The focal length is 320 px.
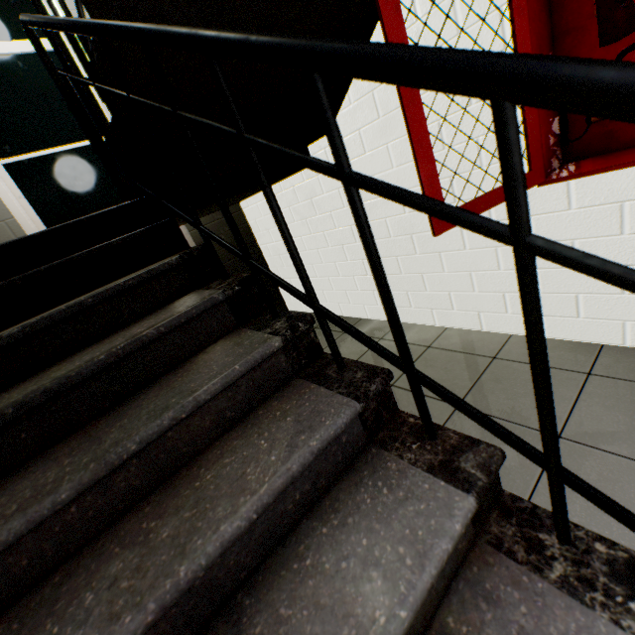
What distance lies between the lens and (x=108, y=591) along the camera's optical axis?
0.67 m

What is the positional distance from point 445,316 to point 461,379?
708mm

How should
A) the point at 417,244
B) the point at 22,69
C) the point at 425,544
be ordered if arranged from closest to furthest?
the point at 425,544 → the point at 417,244 → the point at 22,69

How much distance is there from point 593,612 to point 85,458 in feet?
3.92

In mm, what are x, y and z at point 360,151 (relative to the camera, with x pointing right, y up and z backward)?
(328, 1262, -2410)

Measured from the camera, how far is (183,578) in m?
0.64

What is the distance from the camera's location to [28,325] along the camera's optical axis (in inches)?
44.7

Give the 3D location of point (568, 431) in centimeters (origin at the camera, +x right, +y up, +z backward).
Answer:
(120, -54, -152)

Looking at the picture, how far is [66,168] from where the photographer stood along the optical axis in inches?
125

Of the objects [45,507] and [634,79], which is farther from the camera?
[45,507]

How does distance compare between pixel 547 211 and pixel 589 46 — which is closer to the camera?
pixel 589 46

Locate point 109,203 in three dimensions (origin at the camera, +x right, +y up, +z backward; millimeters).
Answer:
(-2231, 1219, -3408)

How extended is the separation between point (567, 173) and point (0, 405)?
232 cm

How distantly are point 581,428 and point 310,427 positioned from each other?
4.70ft

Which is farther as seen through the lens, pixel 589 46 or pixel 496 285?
pixel 496 285

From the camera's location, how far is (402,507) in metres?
0.77

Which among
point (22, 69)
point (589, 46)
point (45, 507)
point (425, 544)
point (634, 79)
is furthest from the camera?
point (22, 69)

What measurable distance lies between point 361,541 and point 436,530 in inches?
6.7

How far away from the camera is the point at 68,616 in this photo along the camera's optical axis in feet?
2.14

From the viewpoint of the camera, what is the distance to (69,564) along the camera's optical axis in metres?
0.77

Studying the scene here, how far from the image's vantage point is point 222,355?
3.68ft

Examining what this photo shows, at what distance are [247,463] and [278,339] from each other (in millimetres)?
393

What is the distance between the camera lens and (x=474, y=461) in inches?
31.7
